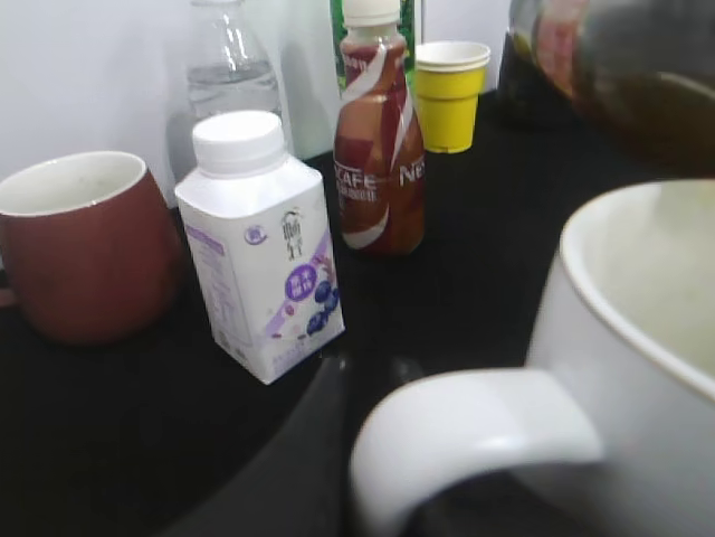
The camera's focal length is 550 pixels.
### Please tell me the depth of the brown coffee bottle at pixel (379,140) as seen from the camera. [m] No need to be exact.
0.32

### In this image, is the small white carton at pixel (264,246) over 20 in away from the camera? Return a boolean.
false

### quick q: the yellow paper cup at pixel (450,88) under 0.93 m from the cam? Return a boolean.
true

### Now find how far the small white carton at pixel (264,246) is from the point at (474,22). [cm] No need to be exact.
46

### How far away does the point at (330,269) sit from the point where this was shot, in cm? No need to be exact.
27

